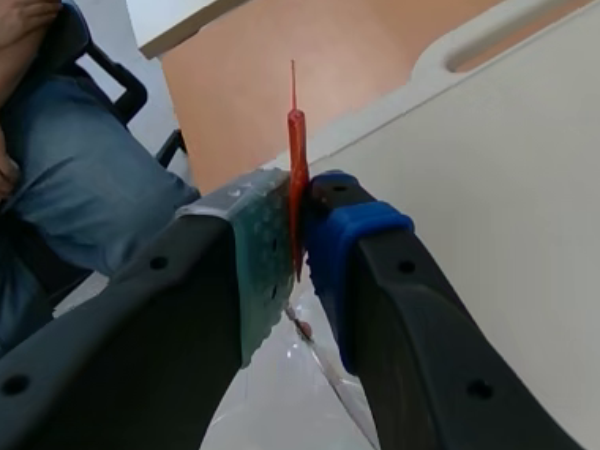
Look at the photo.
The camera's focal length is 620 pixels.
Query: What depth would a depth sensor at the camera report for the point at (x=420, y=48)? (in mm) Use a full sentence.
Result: The range from the camera to the point at (x=420, y=48) is 632 millimetres.
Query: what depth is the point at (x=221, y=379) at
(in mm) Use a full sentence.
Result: Measured from the camera, the point at (x=221, y=379) is 105 millimetres away.
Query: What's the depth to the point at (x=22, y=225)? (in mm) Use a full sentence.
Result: The scene depth at the point at (x=22, y=225) is 1141 millimetres.
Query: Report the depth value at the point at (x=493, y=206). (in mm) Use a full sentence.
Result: Relative to the camera, the point at (x=493, y=206) sits at a depth of 286 millimetres.
